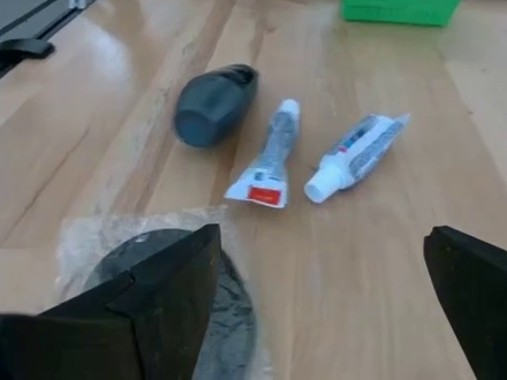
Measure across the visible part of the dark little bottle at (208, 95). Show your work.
True size ~ 4.4 cm
Edge pixels: (192, 79), (238, 125)
Size in the image = sqrt((238 - 192)**2 + (125 - 79)**2) = 65 px
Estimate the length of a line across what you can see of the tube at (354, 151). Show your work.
True size ~ 2.8 cm
Edge pixels: (341, 138), (372, 169)
Size in the image = sqrt((372 - 341)**2 + (169 - 138)**2) = 44 px
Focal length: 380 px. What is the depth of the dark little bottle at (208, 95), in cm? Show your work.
Depth = focal length * true size / size in the image = 380 * 4.4 / 65 = 25.7 cm
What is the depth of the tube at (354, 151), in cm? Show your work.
Depth = focal length * true size / size in the image = 380 * 2.8 / 44 = 24.2 cm
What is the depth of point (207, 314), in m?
0.095
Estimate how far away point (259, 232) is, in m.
0.217
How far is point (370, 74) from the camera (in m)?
0.352
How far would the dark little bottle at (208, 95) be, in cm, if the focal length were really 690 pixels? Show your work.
Depth = focal length * true size / size in the image = 690 * 4.4 / 65 = 46.7 cm
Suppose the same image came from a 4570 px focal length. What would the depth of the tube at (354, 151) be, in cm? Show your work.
Depth = focal length * true size / size in the image = 4570 * 2.8 / 44 = 290.8 cm
